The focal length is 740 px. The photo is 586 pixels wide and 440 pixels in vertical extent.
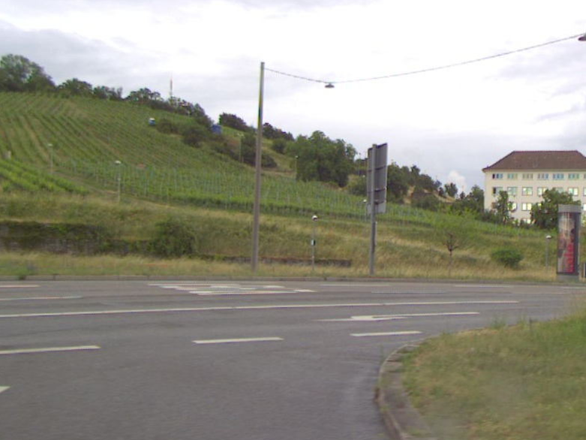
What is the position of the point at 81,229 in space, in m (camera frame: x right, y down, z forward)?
(-15.31, 0.79, 56.34)

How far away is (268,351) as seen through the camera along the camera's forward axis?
34.5 ft

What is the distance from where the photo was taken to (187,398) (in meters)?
7.37

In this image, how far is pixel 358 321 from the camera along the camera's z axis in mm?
14166

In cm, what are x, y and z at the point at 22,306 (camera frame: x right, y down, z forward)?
(-506, 161, 1461)

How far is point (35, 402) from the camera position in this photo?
6.89 meters

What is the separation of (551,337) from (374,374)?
353cm

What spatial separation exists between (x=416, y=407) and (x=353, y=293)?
13719mm

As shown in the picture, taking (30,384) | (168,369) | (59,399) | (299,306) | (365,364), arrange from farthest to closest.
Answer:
(299,306) → (365,364) → (168,369) → (30,384) → (59,399)

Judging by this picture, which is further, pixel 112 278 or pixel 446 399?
pixel 112 278

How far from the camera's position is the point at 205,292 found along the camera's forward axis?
1891 centimetres

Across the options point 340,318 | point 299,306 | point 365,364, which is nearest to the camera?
point 365,364

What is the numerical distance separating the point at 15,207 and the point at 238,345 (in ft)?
168

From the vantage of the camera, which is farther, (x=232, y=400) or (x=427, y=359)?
(x=427, y=359)

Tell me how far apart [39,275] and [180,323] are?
38.1 feet

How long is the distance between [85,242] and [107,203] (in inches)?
229

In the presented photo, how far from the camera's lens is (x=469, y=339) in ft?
34.6

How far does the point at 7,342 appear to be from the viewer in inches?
415

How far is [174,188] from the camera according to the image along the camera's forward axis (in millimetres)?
80682

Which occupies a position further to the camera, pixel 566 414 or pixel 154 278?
pixel 154 278

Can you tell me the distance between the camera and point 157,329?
12281 mm

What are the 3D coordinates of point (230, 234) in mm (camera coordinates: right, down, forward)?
(-4886, 1210, 60725)

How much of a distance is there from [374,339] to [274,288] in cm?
872
